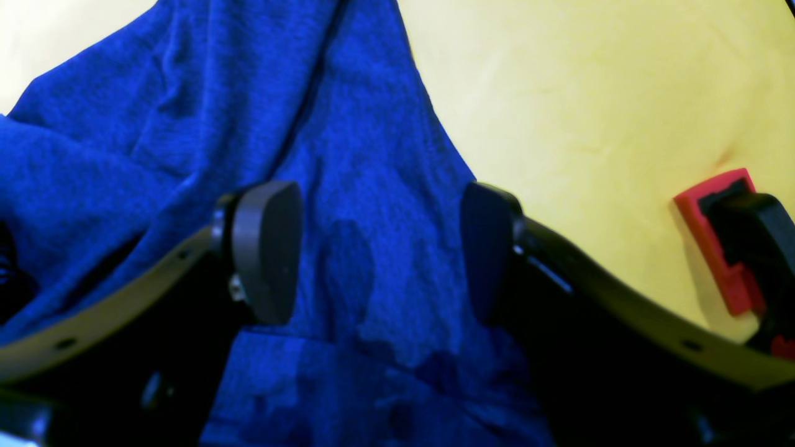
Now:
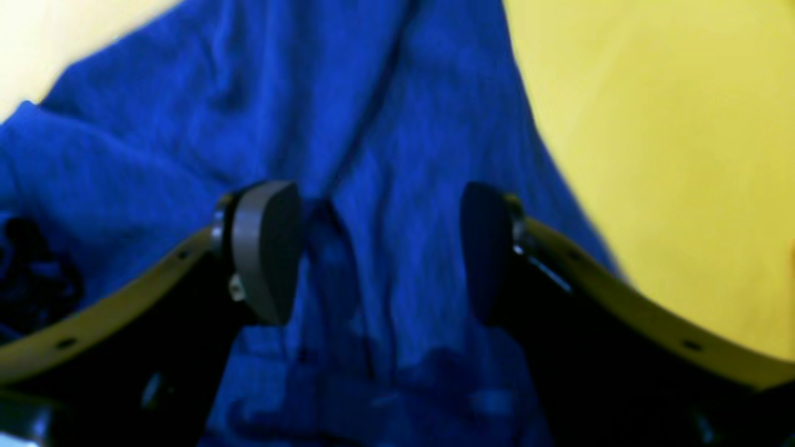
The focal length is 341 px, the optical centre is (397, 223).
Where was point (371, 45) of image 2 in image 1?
[299, 60]
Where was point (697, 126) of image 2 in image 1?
[565, 124]
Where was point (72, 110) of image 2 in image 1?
[37, 119]
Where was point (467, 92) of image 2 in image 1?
[381, 99]
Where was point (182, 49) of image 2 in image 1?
[137, 63]
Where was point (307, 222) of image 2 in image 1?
hidden
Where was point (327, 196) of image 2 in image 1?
hidden
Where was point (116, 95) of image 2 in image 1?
[75, 104]
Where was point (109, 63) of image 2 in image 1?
[68, 75]
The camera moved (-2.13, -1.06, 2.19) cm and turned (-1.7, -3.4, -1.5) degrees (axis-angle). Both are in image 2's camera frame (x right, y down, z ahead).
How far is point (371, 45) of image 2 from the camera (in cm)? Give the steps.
In image 1: (299, 60)
Lens distortion: small
Corrected for the turn = (299, 60) rotated by (1.7, 3.4, 1.5) degrees = (324, 48)
Parallax in x = 324 − 371 = -47 px
Pixels from centre = 324 − 397 = -73 px
Depth = (focal length × move right − pixels from centre × move ahead) ÷ parallax = (341 × (-2.13) − (-73) × 2.19) ÷ (-47) = (-726.33 − (-159.87)) ÷ (-47) = -566.46 ÷ (-47) = 12.1 cm
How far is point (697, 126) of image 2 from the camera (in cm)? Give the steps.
In image 1: (565, 124)
Lens distortion: small
Corrected for the turn = (565, 124) rotated by (1.7, 3.4, 1.5) degrees = (595, 114)
Parallax in x = 595 − 697 = -102 px
Pixels from centre = 595 − 397 = 198 px
Depth = (focal length × move right − pixels from centre × move ahead) ÷ parallax = (341 × (-2.13) − 198 × 2.19) ÷ (-102) = (-726.33 − 433.62) ÷ (-102) = -1159.95 ÷ (-102) = 11.4 cm
